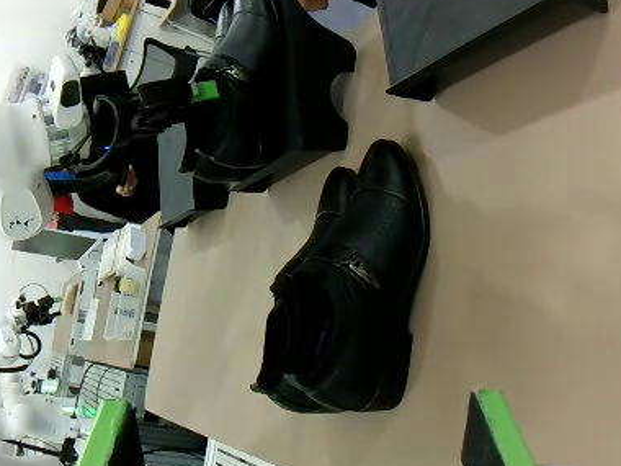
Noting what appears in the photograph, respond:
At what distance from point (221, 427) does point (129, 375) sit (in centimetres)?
135.8

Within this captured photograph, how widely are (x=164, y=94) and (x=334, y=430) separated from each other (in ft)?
1.44

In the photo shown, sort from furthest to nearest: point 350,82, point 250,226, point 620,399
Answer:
point 250,226, point 350,82, point 620,399

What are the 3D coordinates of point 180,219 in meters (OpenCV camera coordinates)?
(-0.262, -0.027, 1.172)

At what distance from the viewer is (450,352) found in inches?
18.84

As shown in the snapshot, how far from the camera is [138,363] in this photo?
6.587 feet

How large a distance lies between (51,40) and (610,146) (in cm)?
604.2

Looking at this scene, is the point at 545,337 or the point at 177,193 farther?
the point at 177,193

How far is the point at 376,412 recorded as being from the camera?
53.8 cm

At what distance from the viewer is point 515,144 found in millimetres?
471

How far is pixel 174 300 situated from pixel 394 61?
819mm

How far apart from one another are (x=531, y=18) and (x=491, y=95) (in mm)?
109

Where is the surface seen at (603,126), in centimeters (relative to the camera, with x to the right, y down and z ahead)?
(21.5, -7.8, 39.2)

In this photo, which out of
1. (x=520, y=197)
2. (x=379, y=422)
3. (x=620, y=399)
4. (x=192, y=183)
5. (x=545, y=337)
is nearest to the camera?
(x=620, y=399)

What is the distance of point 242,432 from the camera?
0.77 meters

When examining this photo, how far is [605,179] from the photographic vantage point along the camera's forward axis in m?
0.38

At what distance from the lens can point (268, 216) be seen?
0.88 m

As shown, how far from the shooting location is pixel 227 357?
0.88 meters

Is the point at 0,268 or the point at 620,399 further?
the point at 0,268

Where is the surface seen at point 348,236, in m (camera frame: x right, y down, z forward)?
(0.035, 0.003, 0.537)

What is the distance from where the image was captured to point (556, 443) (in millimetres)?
359

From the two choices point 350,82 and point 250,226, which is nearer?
point 350,82

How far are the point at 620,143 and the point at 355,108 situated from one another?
40.0cm
